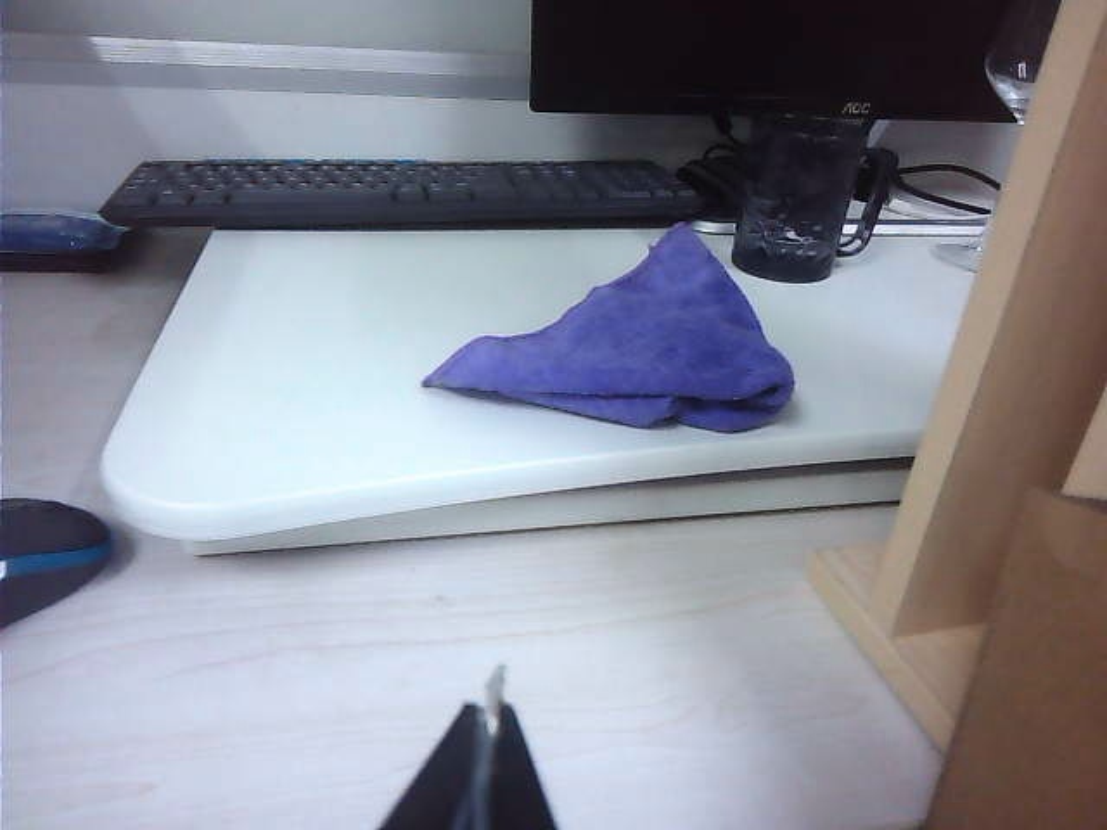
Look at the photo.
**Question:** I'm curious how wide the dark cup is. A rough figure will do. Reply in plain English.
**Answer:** The span of the dark cup from edge to edge is 68 mm.

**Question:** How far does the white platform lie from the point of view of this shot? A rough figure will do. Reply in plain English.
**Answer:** The white platform sits 354 mm from the camera.

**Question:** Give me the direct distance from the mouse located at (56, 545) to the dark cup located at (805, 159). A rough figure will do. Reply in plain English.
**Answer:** distance from the mouse located at (56, 545) to the dark cup located at (805, 159) is roughly 462 mm

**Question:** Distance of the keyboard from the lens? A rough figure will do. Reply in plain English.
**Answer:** The distance between the camera and the keyboard comes out to 580 mm.

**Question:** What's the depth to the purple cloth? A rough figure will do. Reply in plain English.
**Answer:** The photo places the purple cloth at a depth of 362 mm.

